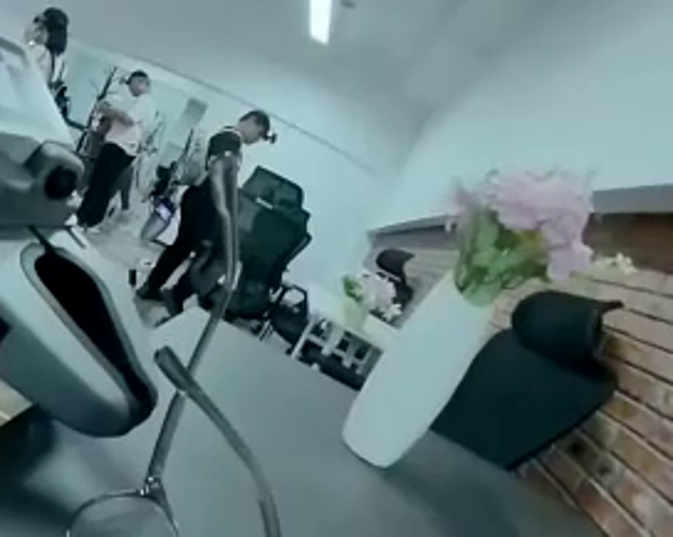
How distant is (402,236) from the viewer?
11.328 feet

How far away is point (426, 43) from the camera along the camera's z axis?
346.2 cm

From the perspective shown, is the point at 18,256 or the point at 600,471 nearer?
the point at 18,256

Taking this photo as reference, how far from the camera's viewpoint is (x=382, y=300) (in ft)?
3.943

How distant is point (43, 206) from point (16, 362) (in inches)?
3.20

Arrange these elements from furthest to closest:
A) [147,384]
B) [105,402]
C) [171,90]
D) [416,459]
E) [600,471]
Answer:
[171,90] → [600,471] → [416,459] → [147,384] → [105,402]

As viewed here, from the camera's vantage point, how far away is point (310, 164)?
14.955ft

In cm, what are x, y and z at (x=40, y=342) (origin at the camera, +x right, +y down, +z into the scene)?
(-10.8, 2.3, 11.1)

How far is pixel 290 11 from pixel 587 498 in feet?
16.087

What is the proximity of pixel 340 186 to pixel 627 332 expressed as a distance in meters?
4.053

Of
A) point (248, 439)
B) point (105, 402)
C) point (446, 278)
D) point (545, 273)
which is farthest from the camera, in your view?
point (446, 278)

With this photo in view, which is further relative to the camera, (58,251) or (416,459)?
(416,459)

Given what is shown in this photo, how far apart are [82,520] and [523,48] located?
3.015 metres

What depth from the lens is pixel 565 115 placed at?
1370 millimetres

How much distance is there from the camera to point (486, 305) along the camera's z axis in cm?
32.8

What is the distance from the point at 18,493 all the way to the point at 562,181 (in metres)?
0.365

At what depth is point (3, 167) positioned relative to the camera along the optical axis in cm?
12.8

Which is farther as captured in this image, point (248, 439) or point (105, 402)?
point (248, 439)

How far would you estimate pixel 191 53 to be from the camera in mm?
4162

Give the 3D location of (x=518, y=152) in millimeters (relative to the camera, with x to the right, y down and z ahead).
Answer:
(797, -529, 1632)

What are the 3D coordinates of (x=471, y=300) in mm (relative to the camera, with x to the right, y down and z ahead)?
(118, 25, 326)

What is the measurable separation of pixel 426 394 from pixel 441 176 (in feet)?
8.299

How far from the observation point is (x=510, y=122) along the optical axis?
6.251 ft
